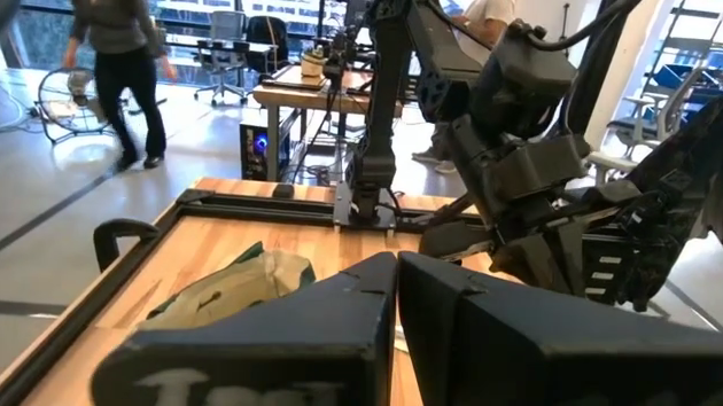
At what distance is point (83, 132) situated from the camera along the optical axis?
130.14 inches

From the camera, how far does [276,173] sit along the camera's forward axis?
2204mm

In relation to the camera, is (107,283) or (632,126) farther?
(632,126)

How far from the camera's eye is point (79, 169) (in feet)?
9.212

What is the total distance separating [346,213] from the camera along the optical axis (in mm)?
760

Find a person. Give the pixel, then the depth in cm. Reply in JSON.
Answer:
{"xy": [116, 64], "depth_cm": 260.8}

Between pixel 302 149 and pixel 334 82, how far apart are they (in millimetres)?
1232

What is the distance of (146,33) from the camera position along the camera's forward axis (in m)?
2.605

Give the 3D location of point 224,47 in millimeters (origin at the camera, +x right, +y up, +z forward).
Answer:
(-1535, 1740, 4151)

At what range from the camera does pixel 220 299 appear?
0.392 meters

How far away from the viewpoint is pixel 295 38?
174.13 inches

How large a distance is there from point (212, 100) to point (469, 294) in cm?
514.0

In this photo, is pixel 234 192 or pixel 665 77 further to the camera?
pixel 665 77

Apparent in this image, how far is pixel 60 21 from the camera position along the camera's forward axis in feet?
13.777

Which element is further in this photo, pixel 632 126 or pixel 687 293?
pixel 632 126

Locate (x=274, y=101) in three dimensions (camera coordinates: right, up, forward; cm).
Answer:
(-44.7, 52.4, 192.1)

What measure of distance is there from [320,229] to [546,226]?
503mm

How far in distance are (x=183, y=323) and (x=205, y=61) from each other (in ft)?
15.472
